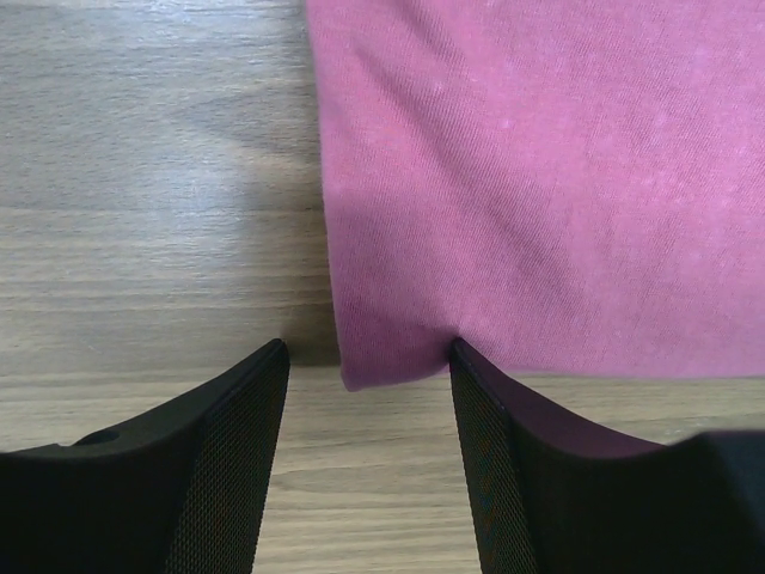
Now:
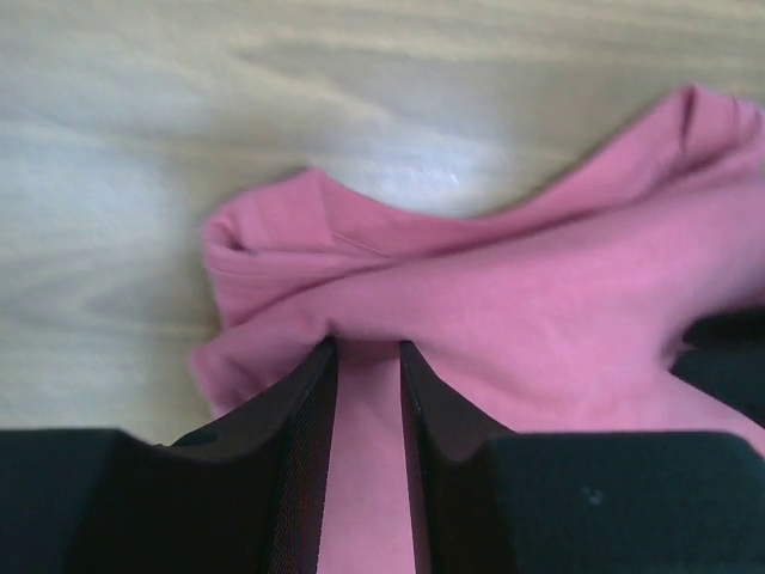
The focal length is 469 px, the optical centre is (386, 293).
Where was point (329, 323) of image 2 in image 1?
moved
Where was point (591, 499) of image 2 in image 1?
on the gripper
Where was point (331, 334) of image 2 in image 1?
moved
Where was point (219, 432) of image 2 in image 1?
on the gripper
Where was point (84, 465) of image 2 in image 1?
on the gripper
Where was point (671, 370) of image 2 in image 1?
out of view
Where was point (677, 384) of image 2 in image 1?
out of view
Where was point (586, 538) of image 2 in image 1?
on the gripper
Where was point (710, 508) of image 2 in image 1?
on the gripper
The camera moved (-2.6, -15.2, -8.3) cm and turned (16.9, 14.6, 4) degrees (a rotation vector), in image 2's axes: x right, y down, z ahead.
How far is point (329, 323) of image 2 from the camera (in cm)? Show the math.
Same point in image 1: it moved, so can't triangulate
Depth ≈ 14.9 cm
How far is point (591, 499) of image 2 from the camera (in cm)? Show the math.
Same point in image 1: it moves with the camera, so can't triangulate
Depth ≈ 3.1 cm
